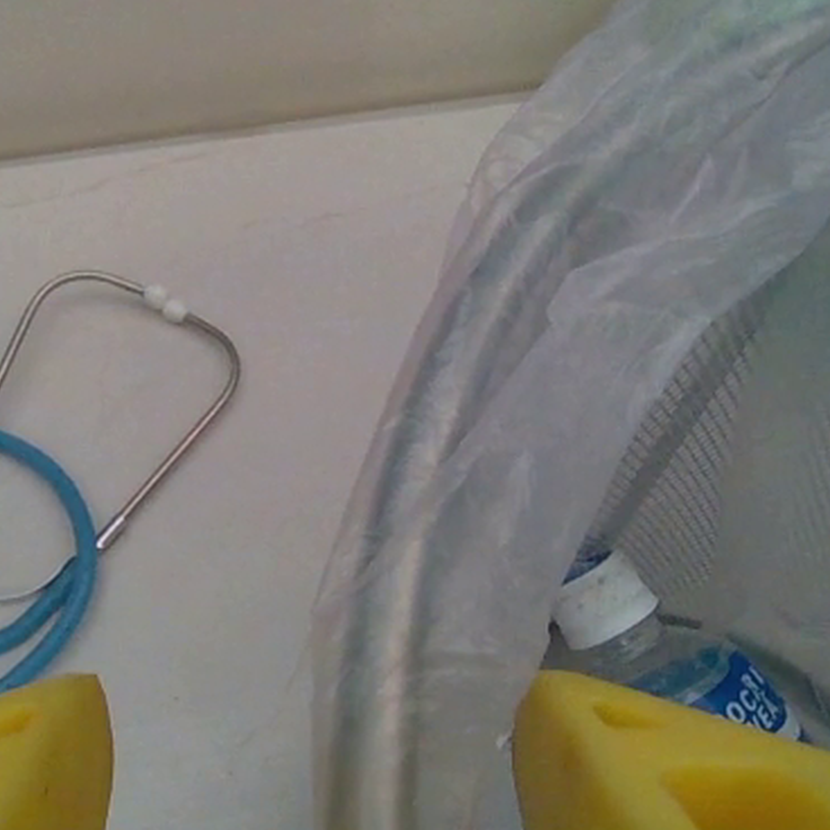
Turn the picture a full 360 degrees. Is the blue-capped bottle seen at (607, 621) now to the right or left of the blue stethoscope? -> right
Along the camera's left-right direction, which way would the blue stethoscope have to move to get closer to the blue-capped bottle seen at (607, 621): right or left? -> right
